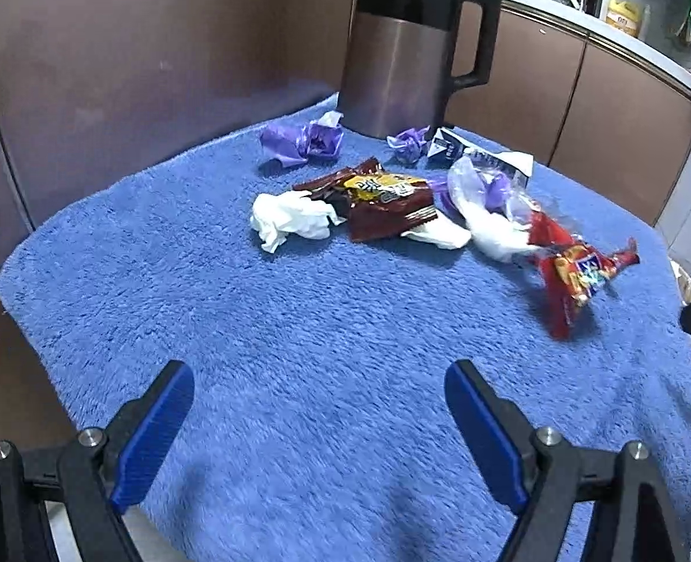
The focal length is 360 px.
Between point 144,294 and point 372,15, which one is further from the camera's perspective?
point 372,15

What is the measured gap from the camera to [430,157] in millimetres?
402

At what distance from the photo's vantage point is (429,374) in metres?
0.196

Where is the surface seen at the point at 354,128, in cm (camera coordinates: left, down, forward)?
(-1.4, -20.1, 44.0)

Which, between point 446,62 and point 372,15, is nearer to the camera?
point 372,15

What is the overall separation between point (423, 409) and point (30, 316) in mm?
266

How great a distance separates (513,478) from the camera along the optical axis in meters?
0.065

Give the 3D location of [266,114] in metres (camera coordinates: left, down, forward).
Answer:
(0.110, -0.236, 0.454)

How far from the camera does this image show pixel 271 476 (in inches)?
5.70

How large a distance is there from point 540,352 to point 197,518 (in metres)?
0.227

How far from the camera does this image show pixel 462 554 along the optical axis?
0.403ft

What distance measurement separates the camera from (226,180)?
316 mm

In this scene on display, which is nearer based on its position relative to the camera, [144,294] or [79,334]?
[79,334]

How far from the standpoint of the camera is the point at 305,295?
0.228 m

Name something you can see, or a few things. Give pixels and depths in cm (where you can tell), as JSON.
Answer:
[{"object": "clear plastic bag", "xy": [478, 200]}, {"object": "red snack bag", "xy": [571, 274], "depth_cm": 20.8}, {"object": "crumpled white tissue", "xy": [288, 220], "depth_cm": 24.3}, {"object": "brown snack packet", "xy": [383, 206], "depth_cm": 25.8}, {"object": "purple wrapper", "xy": [301, 142], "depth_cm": 34.1}, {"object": "blue-towelled bench", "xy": [266, 337], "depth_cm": 20.0}]

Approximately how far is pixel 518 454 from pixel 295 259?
8.08 inches

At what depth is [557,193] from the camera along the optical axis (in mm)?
407

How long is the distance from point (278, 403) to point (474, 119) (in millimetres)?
1137
